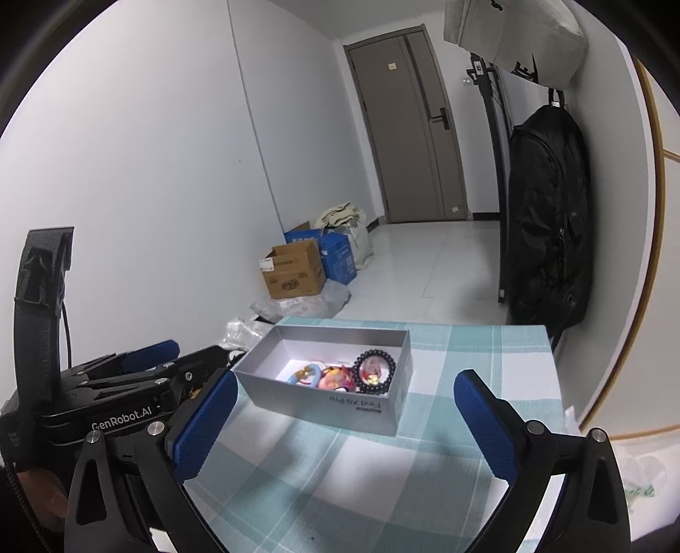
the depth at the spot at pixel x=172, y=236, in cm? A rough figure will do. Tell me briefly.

From where the picture was taken, the spot at pixel x=172, y=236 is about 86 cm away.

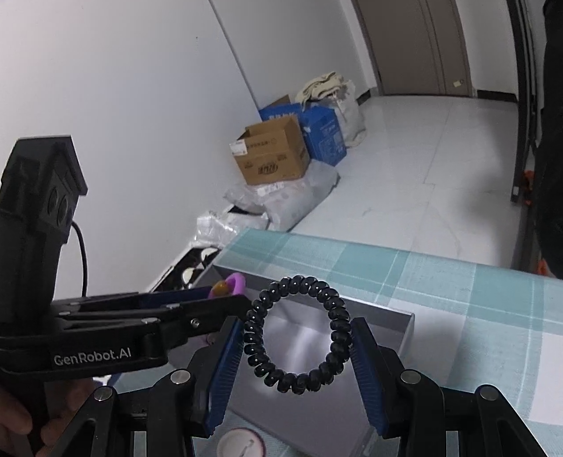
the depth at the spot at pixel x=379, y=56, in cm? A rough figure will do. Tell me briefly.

From where the picture was taken, the spot at pixel x=379, y=56 is about 191 cm away.

